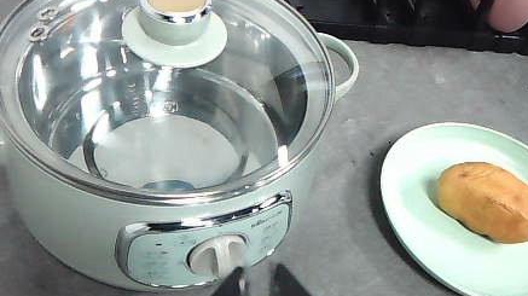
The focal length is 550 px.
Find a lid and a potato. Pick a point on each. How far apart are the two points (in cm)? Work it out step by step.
Lid: at (108, 88), depth ≈ 48.4 cm
Potato: at (477, 192), depth ≈ 48.7 cm
Offset in the image plane ≈ 33.9 cm
Depth offset = 48.7 - 48.4 = 0.3 cm
Straight-line distance = √(offset in the image plane² + depth offset²) = √(33.9² + 0.3²) = 33.9 cm
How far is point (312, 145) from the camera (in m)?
0.377
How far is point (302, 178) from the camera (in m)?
0.381
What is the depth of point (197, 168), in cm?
47.1
